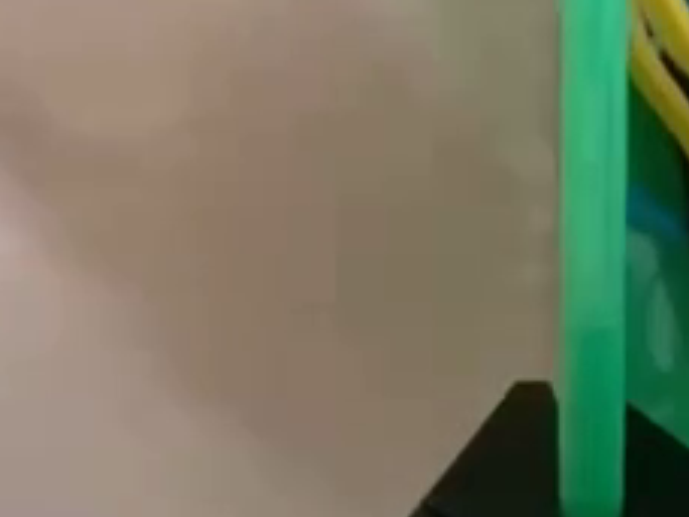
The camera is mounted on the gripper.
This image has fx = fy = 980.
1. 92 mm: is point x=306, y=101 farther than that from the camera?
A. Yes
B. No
A
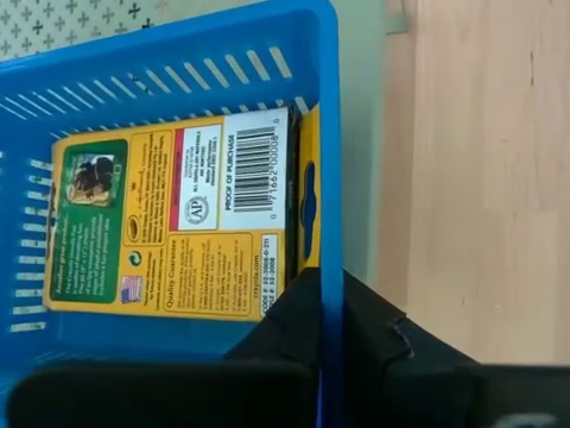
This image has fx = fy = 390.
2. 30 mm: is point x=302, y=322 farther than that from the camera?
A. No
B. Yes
B
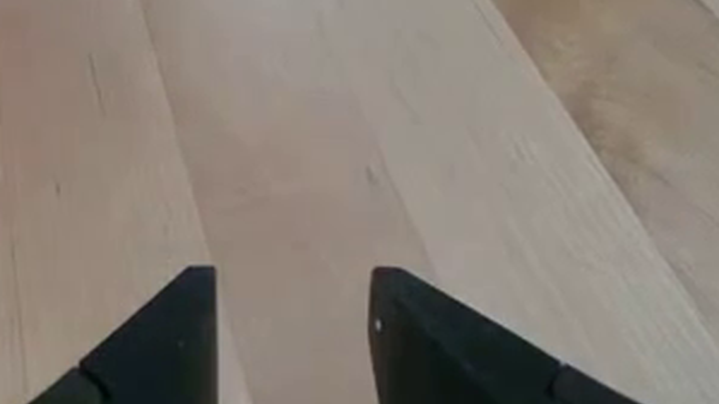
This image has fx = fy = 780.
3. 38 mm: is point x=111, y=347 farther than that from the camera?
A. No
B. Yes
B
